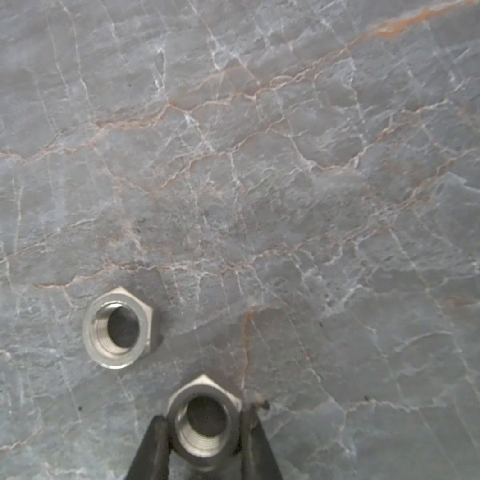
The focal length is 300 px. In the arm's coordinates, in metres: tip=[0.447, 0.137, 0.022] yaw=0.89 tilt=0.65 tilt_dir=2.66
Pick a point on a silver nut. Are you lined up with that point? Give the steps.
Silver nut: at (204, 389)
Where the gripper would land if lowered vertically: (202, 432)
Offset right in the picture ≈ 0.001 m
Offset up in the picture ≈ 0.012 m
Picture right, in the arm's axes = (cos(yaw), sin(yaw)) = (cos(0.89), sin(0.89)) = (0.629, 0.777)
Picture up, in the arm's axes = (-sin(yaw), cos(yaw)) = (-0.777, 0.629)
Move = offset right * picture right + offset up * picture up = 0.001 * (0.629, 0.777) + 0.012 * (-0.777, 0.629) = (-0.009, 0.008) m
Goal = tip + move = (0.447, 0.137) + (-0.009, 0.008) = (0.438, 0.145) m
Length of the move = sqrt((-0.009)^2 + 0.008^2) = 0.012 m
Lined up (within 0.02 m)? 0.012 < 0.02, so yes
